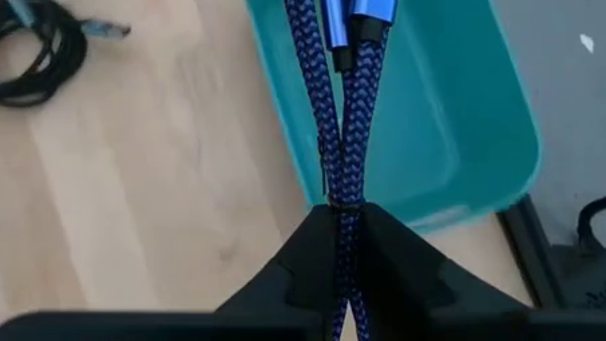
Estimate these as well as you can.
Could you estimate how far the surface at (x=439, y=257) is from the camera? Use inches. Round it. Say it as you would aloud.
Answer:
three inches
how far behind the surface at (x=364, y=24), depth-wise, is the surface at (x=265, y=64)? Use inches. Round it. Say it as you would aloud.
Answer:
seven inches
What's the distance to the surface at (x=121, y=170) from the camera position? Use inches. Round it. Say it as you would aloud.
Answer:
twelve inches
